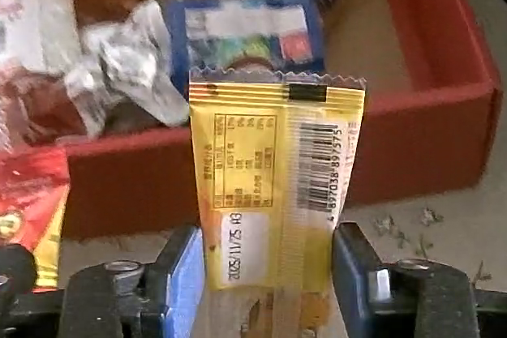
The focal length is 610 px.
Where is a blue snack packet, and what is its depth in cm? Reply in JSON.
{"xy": [275, 32], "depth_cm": 26.8}
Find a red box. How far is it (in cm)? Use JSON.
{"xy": [424, 139], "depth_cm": 21.8}
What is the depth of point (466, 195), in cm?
25.2
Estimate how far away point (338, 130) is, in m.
0.139
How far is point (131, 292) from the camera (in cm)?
9.7
